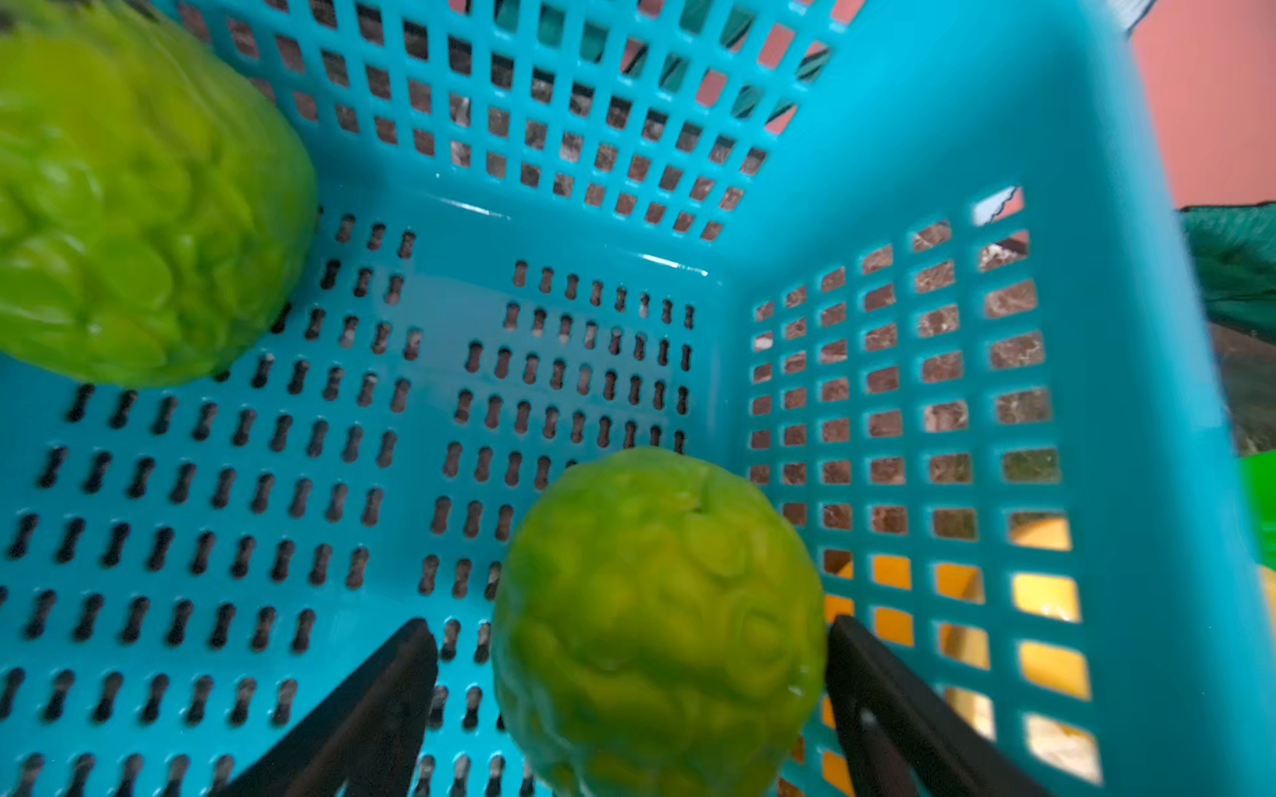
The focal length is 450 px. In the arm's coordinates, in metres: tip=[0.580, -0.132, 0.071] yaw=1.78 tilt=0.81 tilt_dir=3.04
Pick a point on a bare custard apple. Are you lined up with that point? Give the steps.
Bare custard apple: at (655, 552)
Spot straight below the gripper: (627, 639)
Gap right in the image ≈ -0.001 m
Gap up in the image ≈ 0.018 m
Image right, in the arm's axes = (cos(yaw), sin(yaw)) = (cos(1.78), sin(1.78)) = (-0.208, 0.978)
Image up, in the arm's axes = (-sin(yaw), cos(yaw)) = (-0.978, -0.208)
Move = gap right * image right + gap up * image up = -0.001 * (-0.208, 0.978) + 0.018 * (-0.978, -0.208) = (-0.017, -0.005) m
New position = tip + move = (0.580, -0.132) + (-0.017, -0.005) = (0.563, -0.137) m
Distance to move = sqrt((-0.017)^2 + (-0.005)^2) = 0.018 m
Lined up (within 0.02 m)? 0.018 < 0.02, so yes
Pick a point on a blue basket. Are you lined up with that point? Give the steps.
Blue basket: at (896, 172)
Spot straight below the gripper: (627, 639)
Gap right in the image ≈ 0.063 m
Gap up in the image ≈ 0.102 m
Image right, in the arm's axes = (cos(yaw), sin(yaw)) = (cos(1.78), sin(1.78)) = (-0.208, 0.978)
Image up, in the arm's axes = (-sin(yaw), cos(yaw)) = (-0.978, -0.208)
Move = gap right * image right + gap up * image up = 0.063 * (-0.208, 0.978) + 0.102 * (-0.978, -0.208) = (-0.113, 0.040) m
New position = tip + move = (0.580, -0.132) + (-0.113, 0.040) = (0.467, -0.092) m
Distance to move = sqrt((-0.113)^2 + 0.040^2) = 0.120 m
Lined up (within 0.02 m)? 0.120 >= 0.02, so no
